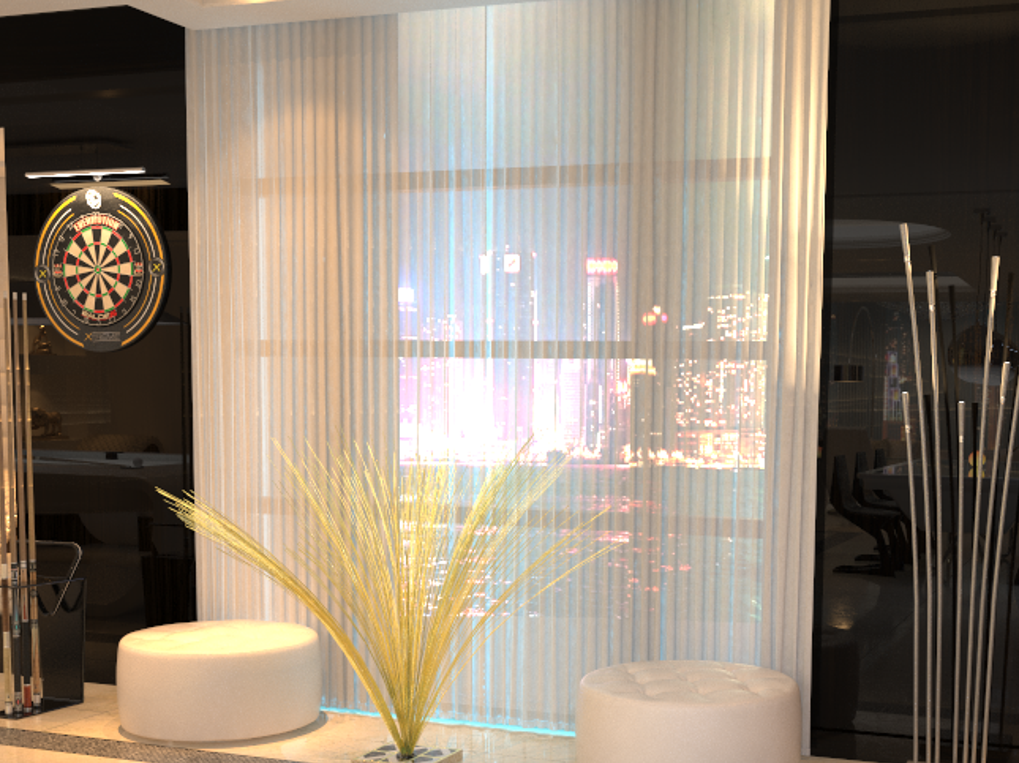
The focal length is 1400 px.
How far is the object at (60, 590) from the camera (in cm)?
550.0
